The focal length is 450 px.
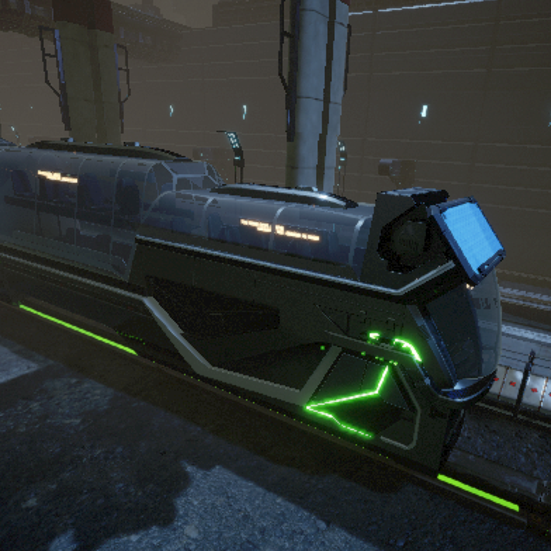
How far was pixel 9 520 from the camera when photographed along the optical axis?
786 cm

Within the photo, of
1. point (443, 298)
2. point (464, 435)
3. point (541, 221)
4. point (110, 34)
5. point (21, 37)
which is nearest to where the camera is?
point (443, 298)

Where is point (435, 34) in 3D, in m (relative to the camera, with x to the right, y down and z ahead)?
(7.74, -11.43, 22.39)

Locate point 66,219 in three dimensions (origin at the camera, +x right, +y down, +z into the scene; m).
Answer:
(-7.28, -1.85, 16.56)

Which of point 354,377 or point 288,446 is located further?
point 288,446

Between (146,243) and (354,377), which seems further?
(146,243)

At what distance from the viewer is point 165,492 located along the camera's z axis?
8.55 m

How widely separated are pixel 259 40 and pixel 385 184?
1178 centimetres

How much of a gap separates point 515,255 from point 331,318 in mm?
18005

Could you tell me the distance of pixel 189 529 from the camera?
7685 millimetres

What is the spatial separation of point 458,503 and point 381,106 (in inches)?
841

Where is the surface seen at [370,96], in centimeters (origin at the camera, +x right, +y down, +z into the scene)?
(521, -951, 2502)

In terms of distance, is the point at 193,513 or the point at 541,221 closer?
the point at 193,513

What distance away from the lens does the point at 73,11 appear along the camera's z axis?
58.8 feet

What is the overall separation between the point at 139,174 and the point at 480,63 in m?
17.0

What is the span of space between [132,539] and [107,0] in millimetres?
19294

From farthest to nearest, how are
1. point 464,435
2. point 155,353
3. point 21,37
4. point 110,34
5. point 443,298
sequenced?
point 21,37, point 110,34, point 155,353, point 464,435, point 443,298

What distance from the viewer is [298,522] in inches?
309

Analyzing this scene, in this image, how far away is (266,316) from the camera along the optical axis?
888 centimetres

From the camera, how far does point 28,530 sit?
301 inches

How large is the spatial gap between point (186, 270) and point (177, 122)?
86.9 ft

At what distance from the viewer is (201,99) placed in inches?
1256

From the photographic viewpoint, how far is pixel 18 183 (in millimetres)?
14347
